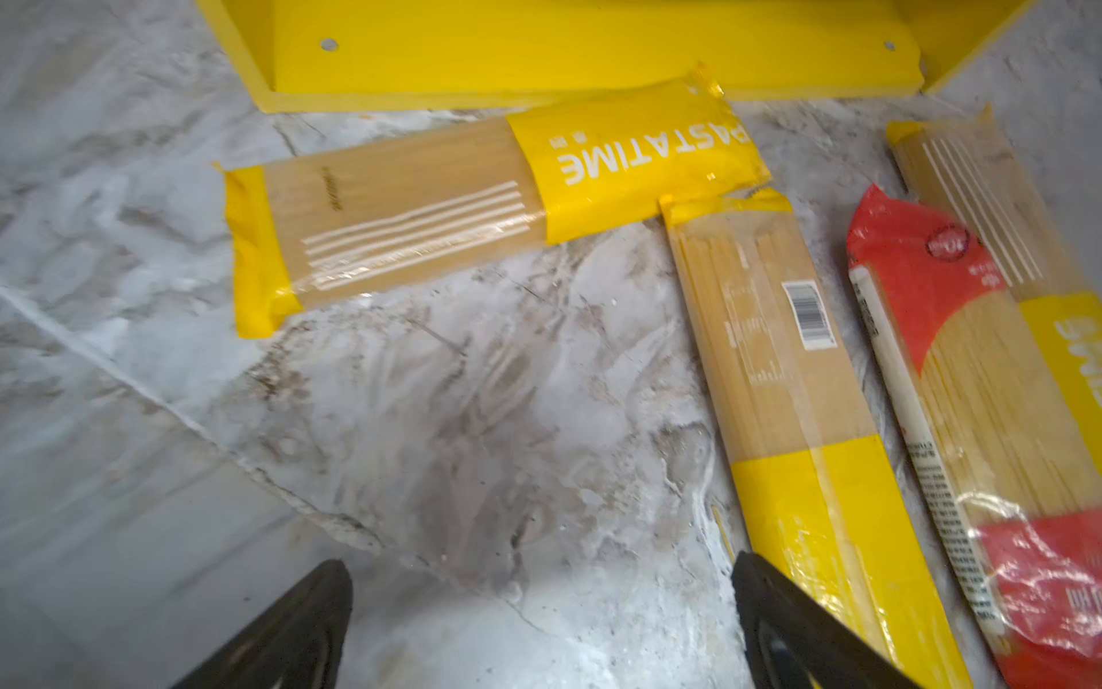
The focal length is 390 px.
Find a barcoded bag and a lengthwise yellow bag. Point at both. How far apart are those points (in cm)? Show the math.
Barcoded bag: at (966, 417), depth: about 21.0 cm
Lengthwise yellow bag: at (376, 216), depth: about 19.2 cm
Difference across the image: about 32.7 cm
Depth difference = 21.0 - 19.2 = 1.8 cm
Straight-line distance = sqrt(difference across the image^2 + depth difference^2) = sqrt(32.7^2 + 1.8^2) = 32.7 cm
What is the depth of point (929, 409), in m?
0.215
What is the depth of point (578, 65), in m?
0.263
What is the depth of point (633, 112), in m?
0.232
